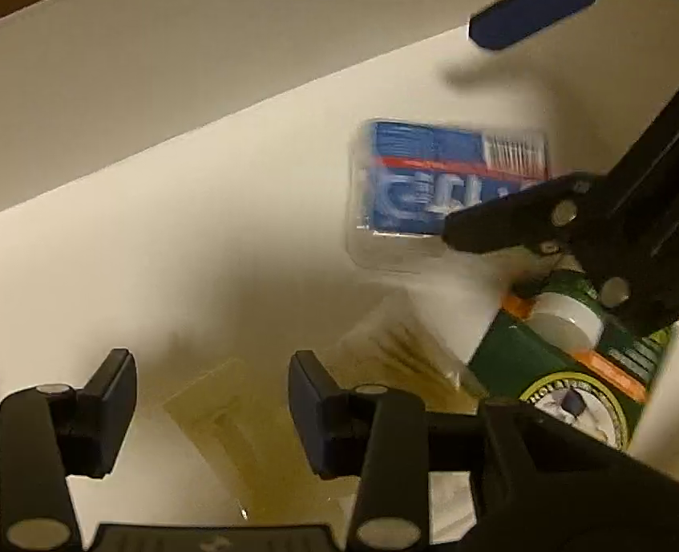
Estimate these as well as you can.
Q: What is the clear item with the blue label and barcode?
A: A clear plastic box
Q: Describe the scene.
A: Black gripper parts reach over a pale surface holding a few packaged items. There is a clear container with a blue and red label, a green package with orange strips, and some see-through packets with yellowish-brown contents. The view is slightly blurry and dimly lit.
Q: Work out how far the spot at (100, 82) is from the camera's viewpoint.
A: Depth: 19.1 cm.
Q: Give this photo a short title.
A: Gripper Above Packaged Items
